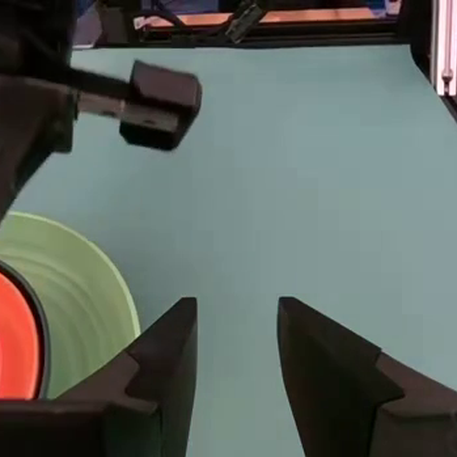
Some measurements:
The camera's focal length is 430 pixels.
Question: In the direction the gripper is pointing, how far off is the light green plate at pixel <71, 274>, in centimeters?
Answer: Roughly 14.3 cm.

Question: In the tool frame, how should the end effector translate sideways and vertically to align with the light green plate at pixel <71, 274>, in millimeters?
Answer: Left by 88 mm, down by 54 mm.

